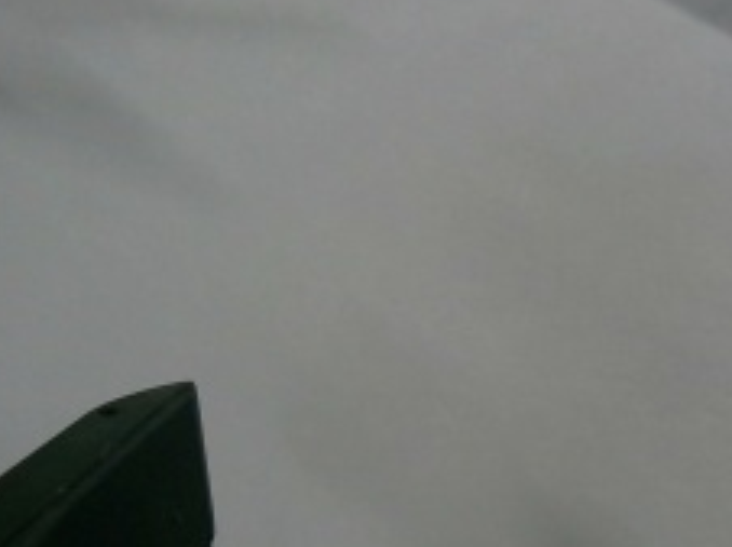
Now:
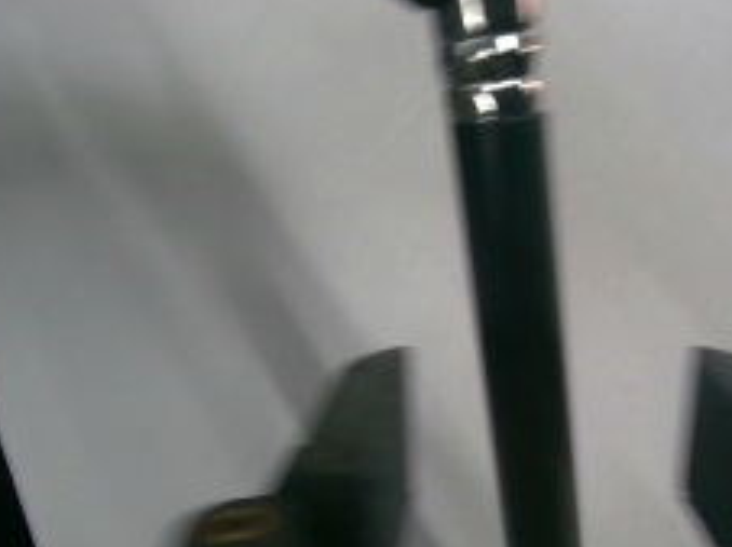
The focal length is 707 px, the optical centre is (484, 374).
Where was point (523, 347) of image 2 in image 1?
moved
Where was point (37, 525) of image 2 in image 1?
out of view
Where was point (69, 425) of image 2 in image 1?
out of view
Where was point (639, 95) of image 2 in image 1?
out of view
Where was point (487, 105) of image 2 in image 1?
out of view
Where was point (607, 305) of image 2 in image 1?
[236, 53]
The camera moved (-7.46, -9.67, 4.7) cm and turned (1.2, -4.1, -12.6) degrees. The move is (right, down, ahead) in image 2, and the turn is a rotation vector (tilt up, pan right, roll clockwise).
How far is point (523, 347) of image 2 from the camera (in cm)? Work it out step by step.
In image 1: it moved, so can't triangulate
Depth: about 8.4 cm
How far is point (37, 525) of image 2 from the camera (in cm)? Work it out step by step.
In image 1: out of view, so can't triangulate
Depth: about 16.8 cm
